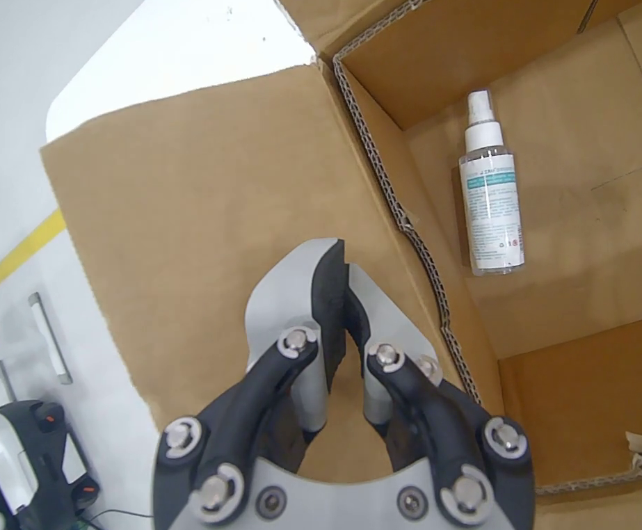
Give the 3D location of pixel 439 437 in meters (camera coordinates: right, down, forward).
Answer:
(0.026, 0.038, 0.069)

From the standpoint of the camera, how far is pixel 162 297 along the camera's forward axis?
16.5 centimetres

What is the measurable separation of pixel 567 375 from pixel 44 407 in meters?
2.281

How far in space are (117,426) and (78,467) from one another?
433mm

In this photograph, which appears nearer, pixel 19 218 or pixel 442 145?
pixel 442 145

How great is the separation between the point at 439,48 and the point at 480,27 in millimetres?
24

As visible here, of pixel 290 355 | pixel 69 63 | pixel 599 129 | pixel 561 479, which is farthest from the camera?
pixel 69 63

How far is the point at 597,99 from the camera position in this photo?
227 mm

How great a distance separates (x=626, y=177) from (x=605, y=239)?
0.049m

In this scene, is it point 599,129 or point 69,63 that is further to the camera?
point 69,63

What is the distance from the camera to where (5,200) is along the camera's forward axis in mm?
1706

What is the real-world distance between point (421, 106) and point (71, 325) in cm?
190.7

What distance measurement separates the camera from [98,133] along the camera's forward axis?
164 mm

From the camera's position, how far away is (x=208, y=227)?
161 mm

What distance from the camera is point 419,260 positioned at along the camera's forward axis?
0.536ft

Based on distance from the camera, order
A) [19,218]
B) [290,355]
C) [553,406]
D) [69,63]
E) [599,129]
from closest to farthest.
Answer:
1. [290,355]
2. [553,406]
3. [599,129]
4. [69,63]
5. [19,218]

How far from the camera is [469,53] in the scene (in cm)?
19.6

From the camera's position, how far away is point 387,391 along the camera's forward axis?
0.086 meters

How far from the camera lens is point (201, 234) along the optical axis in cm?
16.1

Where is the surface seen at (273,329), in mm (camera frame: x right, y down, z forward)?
(-14, 19, 100)

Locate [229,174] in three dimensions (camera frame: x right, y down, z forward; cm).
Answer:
(-4.3, -4.2, 15.8)

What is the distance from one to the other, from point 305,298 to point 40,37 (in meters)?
2.056

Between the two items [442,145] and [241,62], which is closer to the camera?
[442,145]
